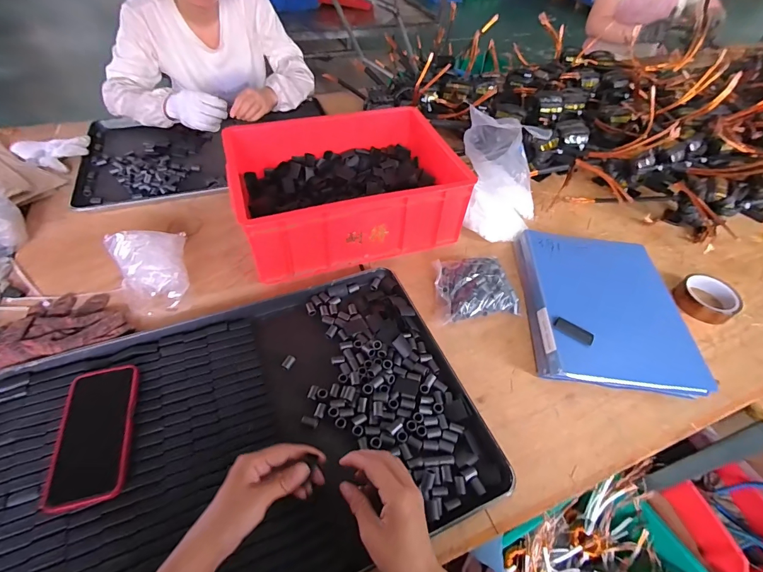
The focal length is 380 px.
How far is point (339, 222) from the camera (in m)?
0.660
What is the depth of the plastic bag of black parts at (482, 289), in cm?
64.7
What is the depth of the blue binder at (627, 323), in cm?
64.5
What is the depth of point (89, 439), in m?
0.456
